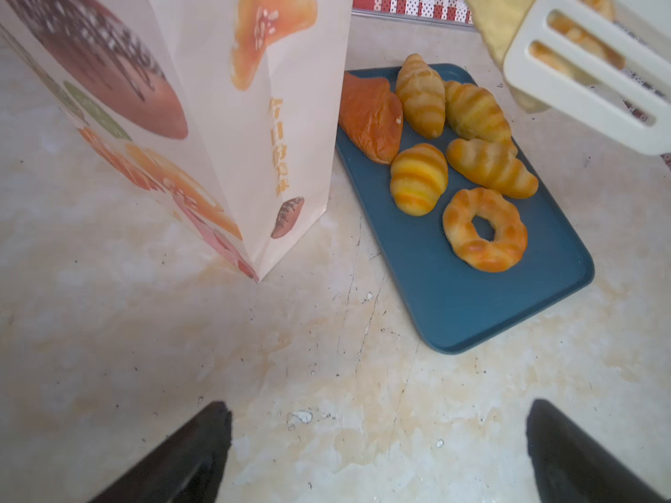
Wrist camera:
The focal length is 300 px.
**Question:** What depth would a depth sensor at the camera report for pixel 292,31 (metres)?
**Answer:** 0.151

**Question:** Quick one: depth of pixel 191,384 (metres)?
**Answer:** 0.275

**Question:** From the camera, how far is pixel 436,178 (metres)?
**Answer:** 0.332

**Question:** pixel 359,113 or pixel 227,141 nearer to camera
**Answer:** pixel 227,141

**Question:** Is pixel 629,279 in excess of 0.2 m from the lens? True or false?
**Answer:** True.

